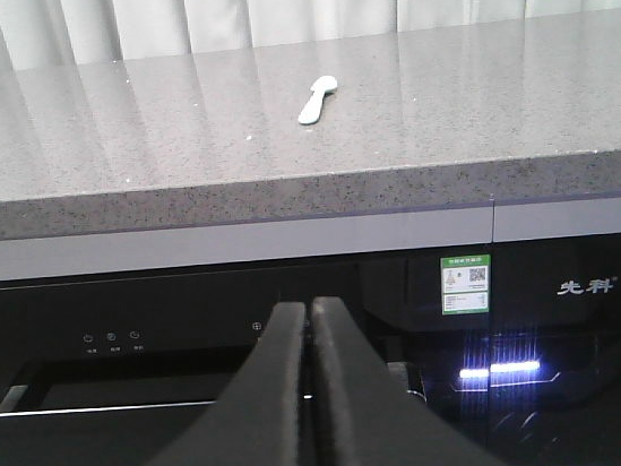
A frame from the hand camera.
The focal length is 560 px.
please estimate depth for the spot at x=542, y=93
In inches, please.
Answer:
24.0 in.
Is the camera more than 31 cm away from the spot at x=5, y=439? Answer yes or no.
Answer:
Yes.
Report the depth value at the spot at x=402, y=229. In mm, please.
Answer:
517 mm.
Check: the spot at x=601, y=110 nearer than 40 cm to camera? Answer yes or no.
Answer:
No.
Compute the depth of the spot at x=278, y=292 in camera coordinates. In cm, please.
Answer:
55.7 cm.
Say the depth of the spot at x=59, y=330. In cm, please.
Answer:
58.4 cm.
